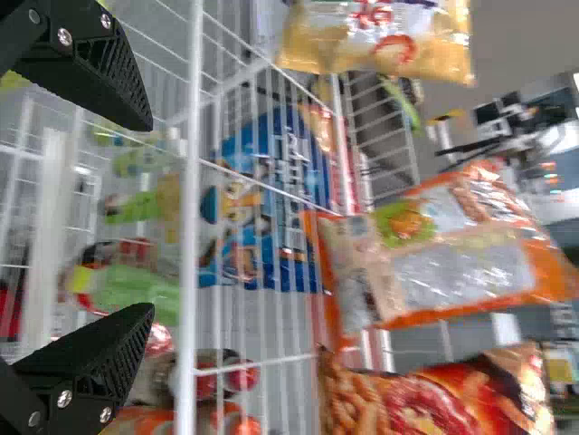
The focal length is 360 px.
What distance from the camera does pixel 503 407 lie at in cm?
29.4

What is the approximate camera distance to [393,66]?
1.409 feet

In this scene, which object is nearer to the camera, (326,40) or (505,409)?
(505,409)

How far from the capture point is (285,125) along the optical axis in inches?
19.78

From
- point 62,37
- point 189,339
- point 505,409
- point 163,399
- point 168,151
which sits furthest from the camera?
point 168,151

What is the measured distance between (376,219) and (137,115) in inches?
10.40

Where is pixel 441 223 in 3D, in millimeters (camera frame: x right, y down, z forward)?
(140, 8, 339)

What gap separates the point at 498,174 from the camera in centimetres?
38.3

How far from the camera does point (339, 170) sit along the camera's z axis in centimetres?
50.2

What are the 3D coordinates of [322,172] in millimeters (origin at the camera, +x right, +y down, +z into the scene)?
(39, -58, 485)

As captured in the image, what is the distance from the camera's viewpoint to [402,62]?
0.424 metres

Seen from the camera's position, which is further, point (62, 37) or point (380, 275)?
point (380, 275)

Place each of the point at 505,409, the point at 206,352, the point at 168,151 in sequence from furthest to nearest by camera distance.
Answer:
the point at 168,151 → the point at 206,352 → the point at 505,409

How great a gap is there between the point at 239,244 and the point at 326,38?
0.277 metres

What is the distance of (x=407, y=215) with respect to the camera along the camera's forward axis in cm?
35.2

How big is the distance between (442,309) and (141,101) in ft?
0.971

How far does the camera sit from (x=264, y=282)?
0.444 meters

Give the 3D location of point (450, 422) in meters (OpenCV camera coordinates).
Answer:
(0.129, 0.171, 0.290)

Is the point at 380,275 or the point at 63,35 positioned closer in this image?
the point at 63,35

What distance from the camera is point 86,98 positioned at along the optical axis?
0.131 metres

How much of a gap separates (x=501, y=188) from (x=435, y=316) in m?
0.154

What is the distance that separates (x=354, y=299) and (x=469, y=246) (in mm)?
117

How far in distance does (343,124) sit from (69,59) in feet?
1.484
